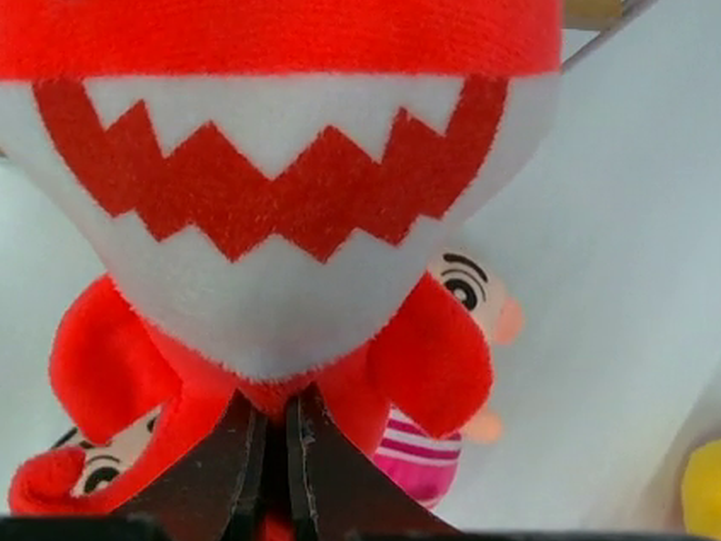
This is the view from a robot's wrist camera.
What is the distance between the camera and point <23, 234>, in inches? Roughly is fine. About 17 inches.
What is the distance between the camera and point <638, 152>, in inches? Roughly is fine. About 20 inches.
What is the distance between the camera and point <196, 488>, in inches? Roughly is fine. About 3 inches.
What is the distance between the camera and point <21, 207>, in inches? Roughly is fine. About 17 inches.
